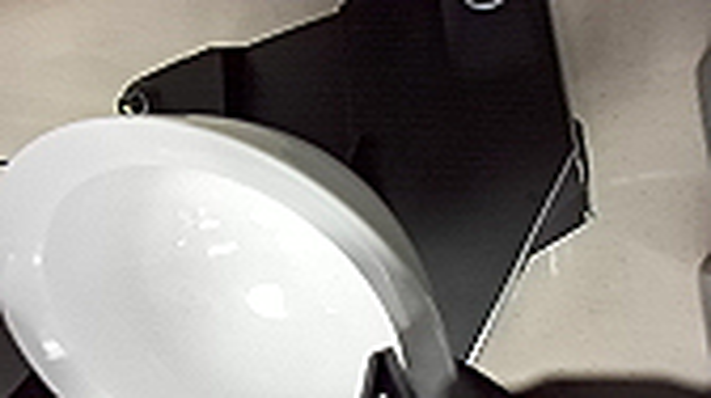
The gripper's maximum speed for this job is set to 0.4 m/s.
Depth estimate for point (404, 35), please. 0.438 m from the camera.
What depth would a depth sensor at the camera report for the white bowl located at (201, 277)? 0.181 m from the camera.
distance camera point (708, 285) It's 0.568 m away.
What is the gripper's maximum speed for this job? 0.4 m/s
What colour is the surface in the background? Beige
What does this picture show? A glossy white bowl is tilted in front of a flat black object on a pale surface.
